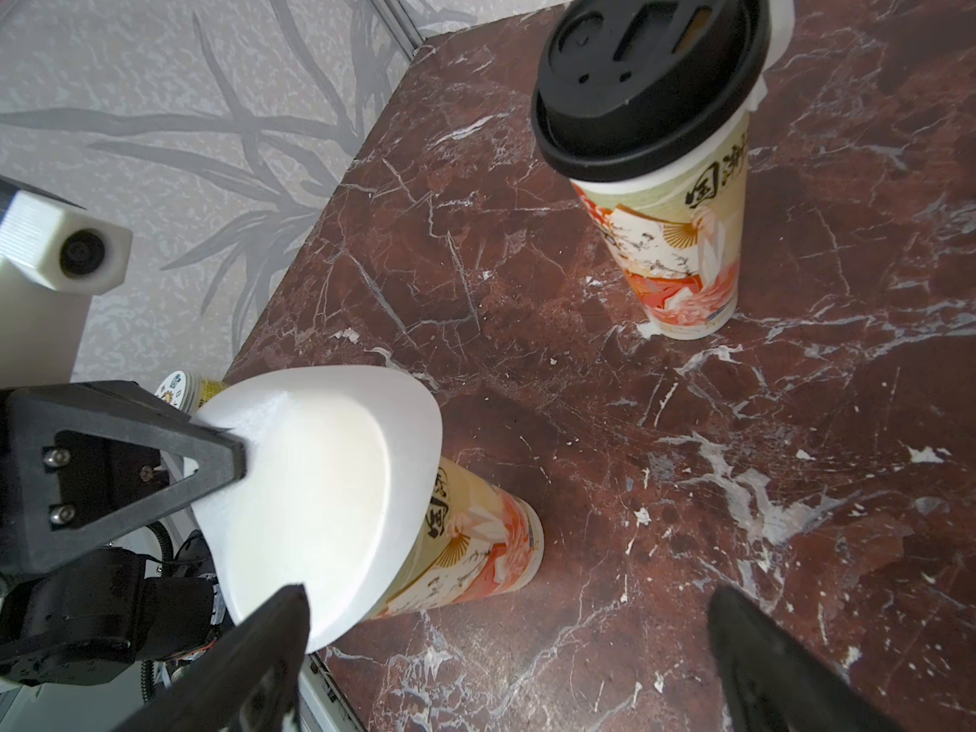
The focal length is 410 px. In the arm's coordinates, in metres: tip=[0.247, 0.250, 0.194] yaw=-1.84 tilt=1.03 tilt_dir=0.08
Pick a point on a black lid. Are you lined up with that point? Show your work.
Black lid: at (649, 72)
Going straight down, the gripper lands at: (664, 599)
Offset right in the picture ≈ 0.054 m, after correcting for the viewing angle (in raw pixels, the point is left of the landing spot)
Offset up in the picture ≈ 0.146 m
Picture right, in the arm's axes = (cos(yaw), sin(yaw)) = (cos(-1.84), sin(-1.84)) = (-0.266, -0.964)
Picture up, in the arm's axes = (-sin(yaw), cos(yaw)) = (0.964, -0.266)
Move = offset right * picture right + offset up * picture up = 0.054 * (-0.266, -0.964) + 0.146 * (0.964, -0.266) = (0.126, -0.091) m
Target = tip + move = (0.247, 0.250) + (0.126, -0.091) = (0.373, 0.159) m
Distance to move = sqrt(0.126^2 + (-0.091)^2) = 0.155 m
Lined up (within 0.02 m)? 0.155 >= 0.02, so no
